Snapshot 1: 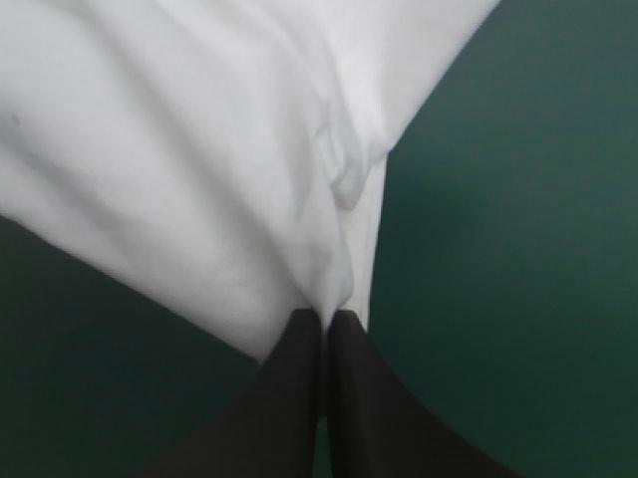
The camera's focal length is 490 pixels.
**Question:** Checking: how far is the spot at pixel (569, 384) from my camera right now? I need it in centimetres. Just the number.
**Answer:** 18.2

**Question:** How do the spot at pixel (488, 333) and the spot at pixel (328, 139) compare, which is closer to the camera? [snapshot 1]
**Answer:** spot at pixel (328, 139)

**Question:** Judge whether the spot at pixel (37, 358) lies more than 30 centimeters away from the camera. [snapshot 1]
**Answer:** No

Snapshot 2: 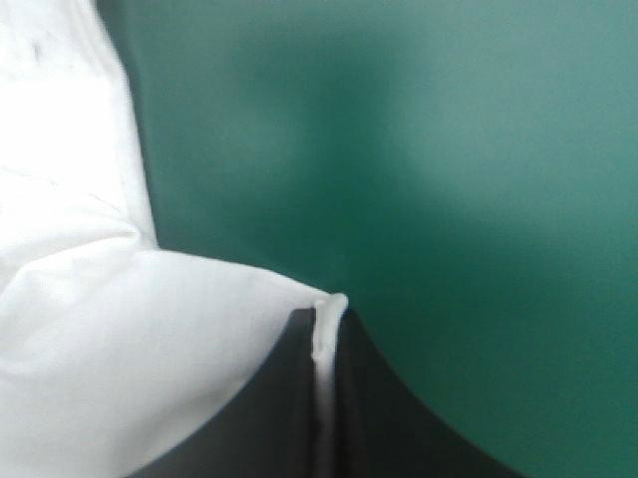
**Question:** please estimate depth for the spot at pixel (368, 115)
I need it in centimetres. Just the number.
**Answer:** 10.3

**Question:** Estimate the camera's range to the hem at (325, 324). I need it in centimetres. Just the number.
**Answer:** 10.9

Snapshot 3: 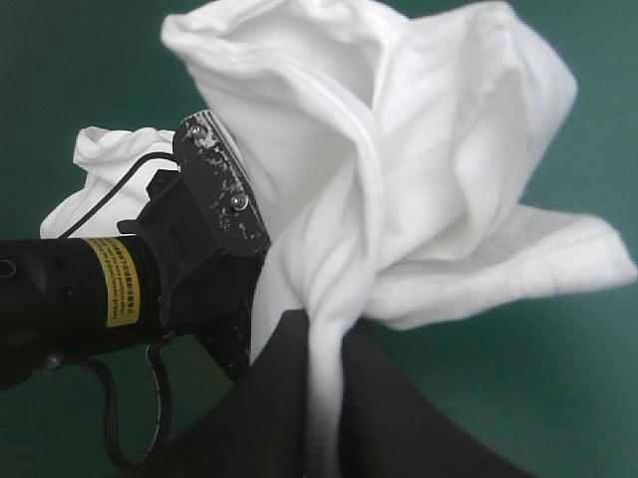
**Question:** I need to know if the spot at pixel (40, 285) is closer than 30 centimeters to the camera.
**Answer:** Yes

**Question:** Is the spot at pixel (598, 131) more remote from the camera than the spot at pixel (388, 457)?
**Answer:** Yes

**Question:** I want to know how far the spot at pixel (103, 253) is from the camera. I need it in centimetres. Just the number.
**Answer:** 24.2

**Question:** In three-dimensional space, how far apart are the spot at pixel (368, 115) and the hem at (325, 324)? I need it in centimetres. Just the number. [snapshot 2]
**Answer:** 4.6

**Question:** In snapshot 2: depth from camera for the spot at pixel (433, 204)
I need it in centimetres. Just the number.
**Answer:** 10.8

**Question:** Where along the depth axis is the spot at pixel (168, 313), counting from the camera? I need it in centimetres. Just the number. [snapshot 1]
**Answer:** 17.5

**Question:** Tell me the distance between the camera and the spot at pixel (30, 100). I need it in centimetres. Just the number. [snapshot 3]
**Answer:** 53.9

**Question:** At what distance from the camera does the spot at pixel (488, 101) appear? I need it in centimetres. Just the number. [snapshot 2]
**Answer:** 10.1

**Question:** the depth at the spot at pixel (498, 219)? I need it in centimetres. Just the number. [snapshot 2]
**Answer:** 10.9

